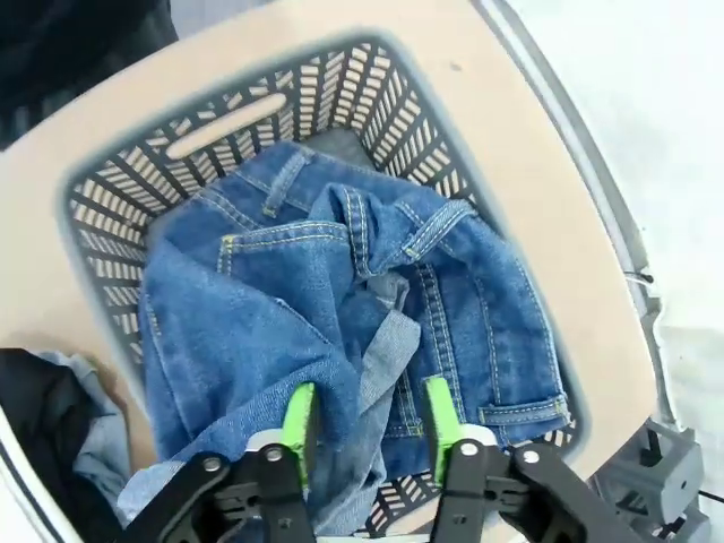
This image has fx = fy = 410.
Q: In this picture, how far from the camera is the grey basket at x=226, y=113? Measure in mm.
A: Approx. 223 millimetres
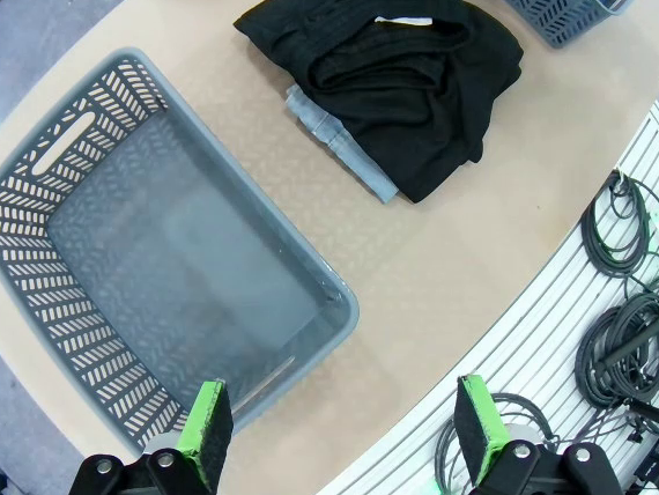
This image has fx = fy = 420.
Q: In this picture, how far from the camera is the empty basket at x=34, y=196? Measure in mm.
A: Approx. 350 millimetres
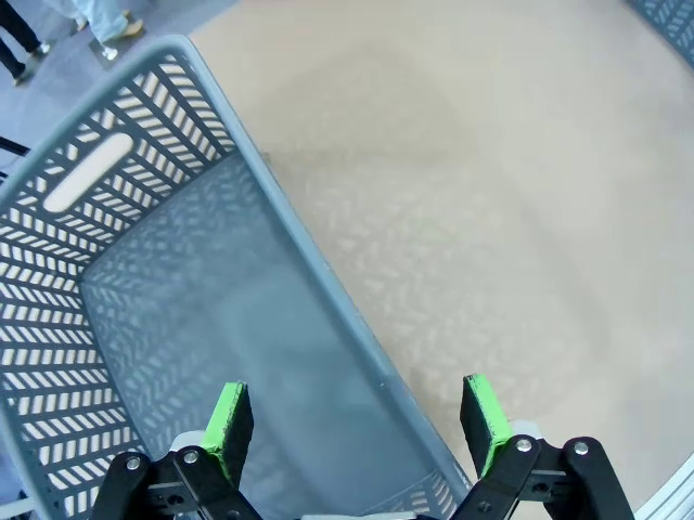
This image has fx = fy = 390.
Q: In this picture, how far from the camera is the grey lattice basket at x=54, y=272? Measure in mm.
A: Approx. 267 millimetres
